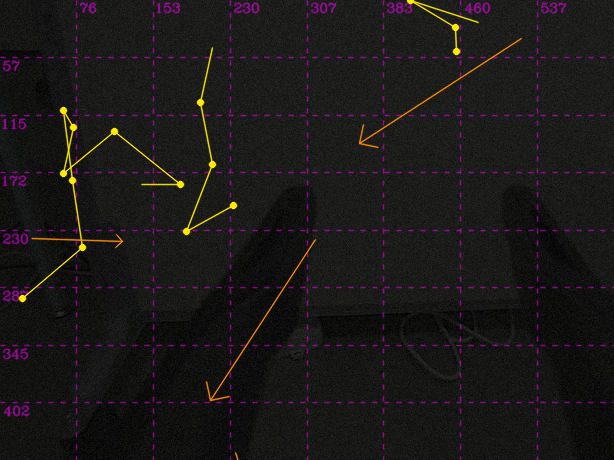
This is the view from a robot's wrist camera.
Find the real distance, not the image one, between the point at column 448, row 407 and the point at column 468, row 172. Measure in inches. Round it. 13
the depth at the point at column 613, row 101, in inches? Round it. 24
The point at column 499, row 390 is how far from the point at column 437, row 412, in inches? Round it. 4
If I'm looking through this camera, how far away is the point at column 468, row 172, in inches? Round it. 27
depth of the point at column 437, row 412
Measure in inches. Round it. 28
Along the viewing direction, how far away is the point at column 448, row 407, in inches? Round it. 28
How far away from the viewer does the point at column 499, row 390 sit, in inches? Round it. 29
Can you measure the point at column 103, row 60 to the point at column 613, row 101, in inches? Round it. 26
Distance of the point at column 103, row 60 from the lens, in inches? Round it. 26
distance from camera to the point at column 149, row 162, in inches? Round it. 28
